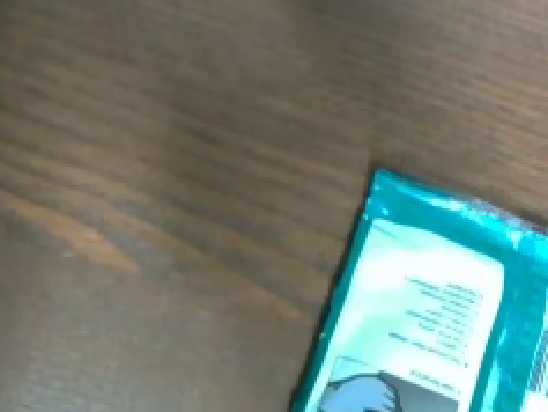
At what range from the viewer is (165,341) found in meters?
0.31

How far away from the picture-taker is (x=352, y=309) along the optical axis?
1.019 feet

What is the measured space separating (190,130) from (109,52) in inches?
2.04

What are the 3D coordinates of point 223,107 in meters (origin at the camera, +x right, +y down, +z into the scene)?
(-0.023, -0.044, 0.335)

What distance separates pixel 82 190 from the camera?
318 millimetres

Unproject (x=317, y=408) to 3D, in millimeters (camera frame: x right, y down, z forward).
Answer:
(17, 78, 298)

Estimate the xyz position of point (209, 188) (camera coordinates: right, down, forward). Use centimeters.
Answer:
(-2.8, -0.8, 32.6)

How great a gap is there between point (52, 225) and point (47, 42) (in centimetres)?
8.3

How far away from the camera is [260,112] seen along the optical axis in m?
0.34

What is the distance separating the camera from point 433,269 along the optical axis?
1.040ft

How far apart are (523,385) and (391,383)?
54 millimetres

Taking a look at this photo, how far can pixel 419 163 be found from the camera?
13.48 inches

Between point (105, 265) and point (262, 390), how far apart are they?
82mm

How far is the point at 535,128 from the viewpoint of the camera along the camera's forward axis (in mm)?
355

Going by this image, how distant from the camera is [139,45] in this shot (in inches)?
13.24

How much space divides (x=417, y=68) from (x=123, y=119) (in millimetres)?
139

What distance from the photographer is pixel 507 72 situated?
0.36 m
